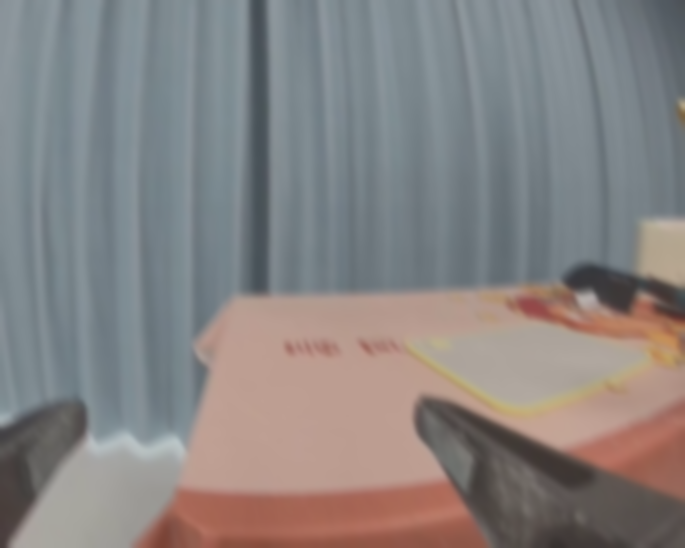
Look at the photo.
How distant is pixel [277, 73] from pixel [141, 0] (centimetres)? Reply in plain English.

Taking depth into account, pixel [141, 0] and pixel [277, 73] are 60.5 centimeters apart.

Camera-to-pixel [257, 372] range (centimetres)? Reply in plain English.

Seen from the camera, pixel [257, 372] lies at a depth of 34.7 centimeters.

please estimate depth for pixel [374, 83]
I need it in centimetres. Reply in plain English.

The distance from the camera to pixel [374, 83] comes out to 119.0 centimeters.

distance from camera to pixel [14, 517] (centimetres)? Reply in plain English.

The range from the camera to pixel [14, 517] is 5.0 centimeters.

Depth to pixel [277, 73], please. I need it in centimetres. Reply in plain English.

The distance from the camera to pixel [277, 73] comes out to 106.9 centimeters.

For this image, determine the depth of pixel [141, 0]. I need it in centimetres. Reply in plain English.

The photo places pixel [141, 0] at a depth of 91.1 centimeters.

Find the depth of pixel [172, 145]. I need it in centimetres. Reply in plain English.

The depth of pixel [172, 145] is 104.6 centimeters.

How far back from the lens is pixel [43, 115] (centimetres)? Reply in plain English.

Pixel [43, 115] is at a depth of 89.5 centimeters.

